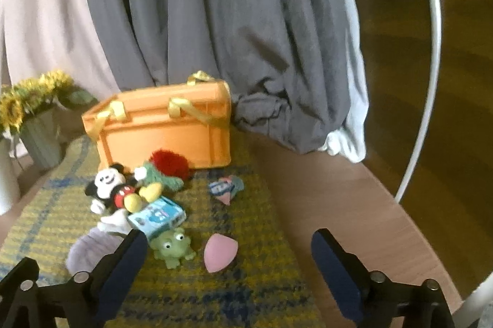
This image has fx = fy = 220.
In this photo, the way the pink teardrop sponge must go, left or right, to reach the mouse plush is left.
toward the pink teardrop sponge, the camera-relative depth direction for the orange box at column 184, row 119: closer
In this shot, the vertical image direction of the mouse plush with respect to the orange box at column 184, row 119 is down.
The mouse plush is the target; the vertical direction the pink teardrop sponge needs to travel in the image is up.
